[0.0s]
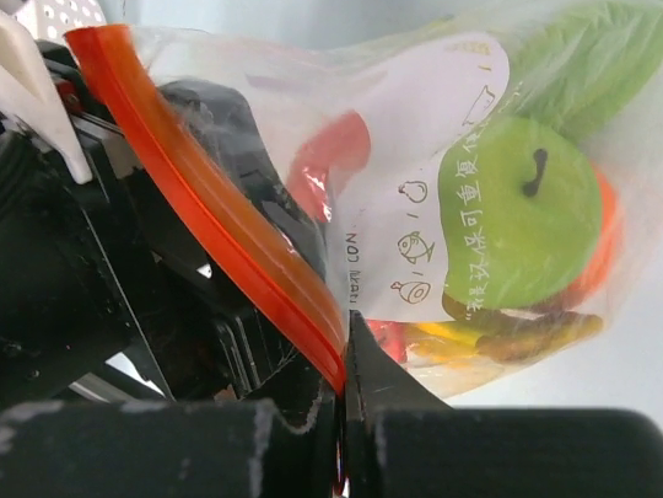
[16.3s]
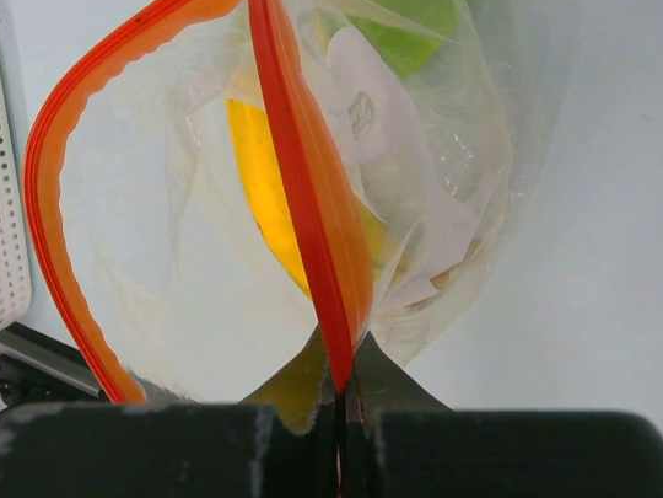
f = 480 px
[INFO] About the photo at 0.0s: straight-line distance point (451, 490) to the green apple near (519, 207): 26.6 centimetres
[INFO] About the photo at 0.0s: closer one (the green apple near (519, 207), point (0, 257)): Point (0, 257)
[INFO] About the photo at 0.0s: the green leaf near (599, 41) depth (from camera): 25.8 centimetres
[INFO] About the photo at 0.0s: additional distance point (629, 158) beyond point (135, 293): 14.0 centimetres
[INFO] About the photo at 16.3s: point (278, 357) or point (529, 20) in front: Point (529, 20)
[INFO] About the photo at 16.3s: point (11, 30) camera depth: 39.8 centimetres
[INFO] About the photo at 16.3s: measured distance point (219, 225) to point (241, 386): 14.5 centimetres
